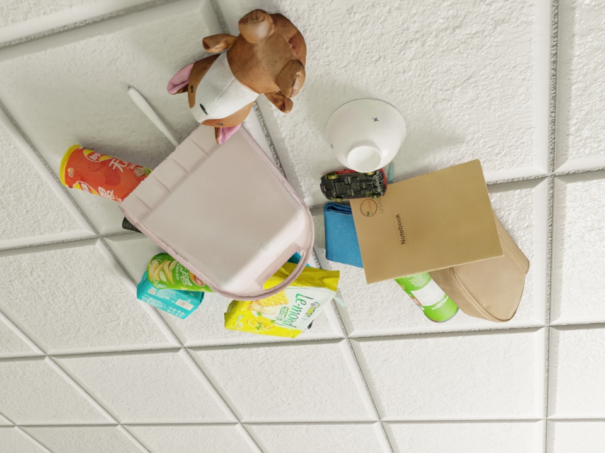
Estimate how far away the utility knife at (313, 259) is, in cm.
110.1
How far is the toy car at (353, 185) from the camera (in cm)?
91.2
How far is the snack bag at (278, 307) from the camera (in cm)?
107.5
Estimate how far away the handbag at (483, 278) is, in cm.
94.3
